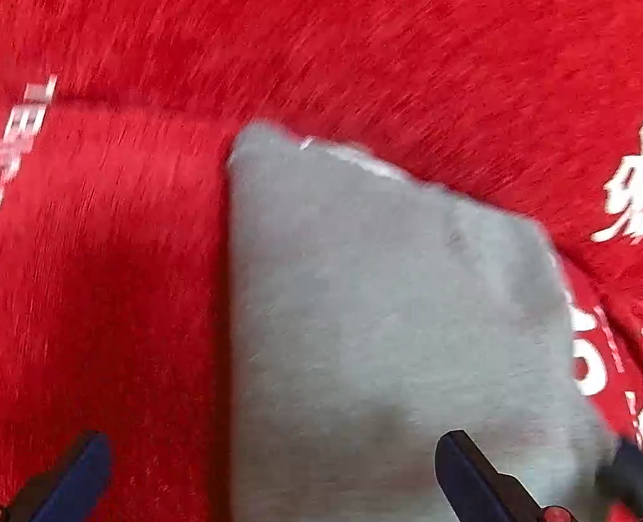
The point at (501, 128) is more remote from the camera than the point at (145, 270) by 10 centimetres.
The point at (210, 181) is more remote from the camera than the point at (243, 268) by 6 centimetres.
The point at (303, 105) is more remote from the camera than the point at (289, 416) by 13 centimetres.
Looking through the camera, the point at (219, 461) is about 14 centimetres away.
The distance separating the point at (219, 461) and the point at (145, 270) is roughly 10 centimetres.
